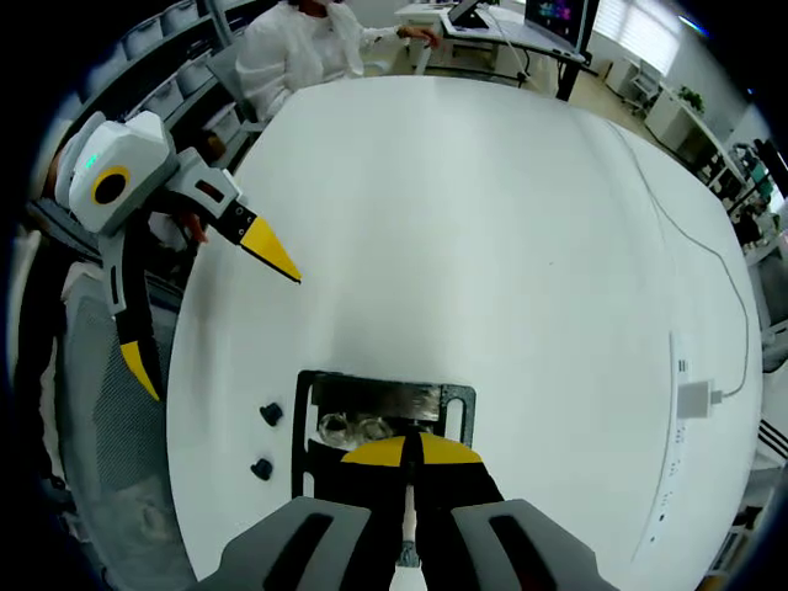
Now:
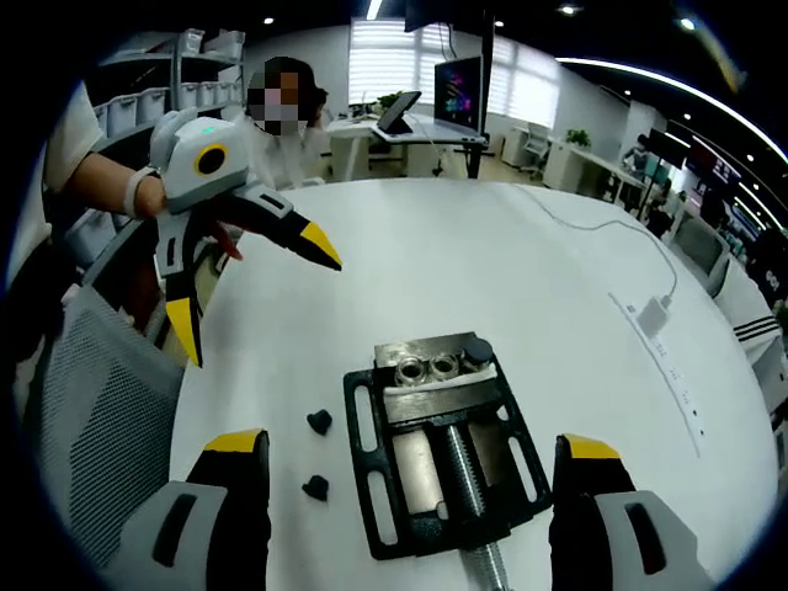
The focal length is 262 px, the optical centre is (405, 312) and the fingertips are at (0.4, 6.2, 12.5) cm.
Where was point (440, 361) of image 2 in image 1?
[371, 426]
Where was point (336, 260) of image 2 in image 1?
[294, 274]
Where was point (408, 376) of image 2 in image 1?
[332, 429]
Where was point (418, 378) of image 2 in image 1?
[342, 434]
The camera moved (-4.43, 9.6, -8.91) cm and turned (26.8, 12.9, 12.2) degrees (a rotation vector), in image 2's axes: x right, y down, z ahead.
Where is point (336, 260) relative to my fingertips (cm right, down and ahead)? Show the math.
In image 1: (294, 274)
Lens distortion: small
With the camera's turn undone = (294, 274) rotated by (-26.8, -12.9, -12.2) degrees = (211, 441)
Shift in y = 441 − 260 = 181 px
Pixels from centre = 441 − 312 = 129 px
Depth = (focal length × move down − pixels from centre × move ahead) / shift = (262 × 9.6 − 129 × (-8.91)) / 181 = (2515.2 − (-1149.39)) / 181 = 3664.59 / 181 = 20.2 cm
Right of the camera ≈ -5.5 cm
Down from the camera ≈ -4.2 cm
From the fingertips = (right, down, depth) − fingertips = (-5.5, -4.2, 20.2) − (0.4, 6.2, 12.5) = (-5.9, -10.4, 7.7) cm
Would the fingertips close on that exact spot? no
